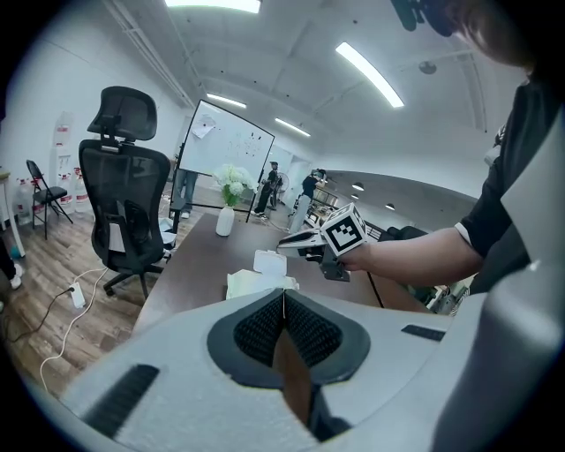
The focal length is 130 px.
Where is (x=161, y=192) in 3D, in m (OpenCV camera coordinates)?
(-0.565, -0.146, 0.493)

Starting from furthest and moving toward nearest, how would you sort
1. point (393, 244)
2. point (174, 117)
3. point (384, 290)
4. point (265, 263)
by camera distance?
point (174, 117)
point (384, 290)
point (265, 263)
point (393, 244)

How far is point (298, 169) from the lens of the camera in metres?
5.218

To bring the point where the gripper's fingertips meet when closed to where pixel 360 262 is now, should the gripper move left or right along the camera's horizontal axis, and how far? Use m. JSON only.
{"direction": "right", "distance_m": 0.152}

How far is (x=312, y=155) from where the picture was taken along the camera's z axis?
16.395ft

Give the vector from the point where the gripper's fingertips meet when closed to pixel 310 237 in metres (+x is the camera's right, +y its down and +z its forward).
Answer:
(0.058, -0.021, 0.190)

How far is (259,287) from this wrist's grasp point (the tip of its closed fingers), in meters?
0.194

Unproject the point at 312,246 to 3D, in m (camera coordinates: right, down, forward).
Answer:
(0.065, 0.047, 0.268)

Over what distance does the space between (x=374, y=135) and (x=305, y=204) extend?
285.1 cm

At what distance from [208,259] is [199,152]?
5.361ft

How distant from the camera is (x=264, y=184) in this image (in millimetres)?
3407

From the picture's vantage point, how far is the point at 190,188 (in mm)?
1886

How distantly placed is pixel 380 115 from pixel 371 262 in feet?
14.064

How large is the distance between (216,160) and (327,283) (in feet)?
6.032

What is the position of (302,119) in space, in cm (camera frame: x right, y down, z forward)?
(72.5, -362.9, 391.9)

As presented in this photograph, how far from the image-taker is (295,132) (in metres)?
4.461

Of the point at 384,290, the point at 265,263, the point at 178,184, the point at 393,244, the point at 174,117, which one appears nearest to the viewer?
the point at 393,244

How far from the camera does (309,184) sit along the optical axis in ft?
10.083

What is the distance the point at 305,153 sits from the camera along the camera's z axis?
191.48 inches

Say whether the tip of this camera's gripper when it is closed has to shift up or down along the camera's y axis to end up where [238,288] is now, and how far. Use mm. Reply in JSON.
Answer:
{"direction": "down", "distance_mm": 85}

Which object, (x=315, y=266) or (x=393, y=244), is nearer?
(x=393, y=244)

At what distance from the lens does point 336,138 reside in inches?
167.95

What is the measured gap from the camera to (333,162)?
14.594ft

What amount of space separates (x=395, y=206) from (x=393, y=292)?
4440 millimetres

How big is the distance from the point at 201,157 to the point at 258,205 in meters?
2.222

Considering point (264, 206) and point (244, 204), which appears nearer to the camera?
point (264, 206)

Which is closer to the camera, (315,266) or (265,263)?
(265,263)
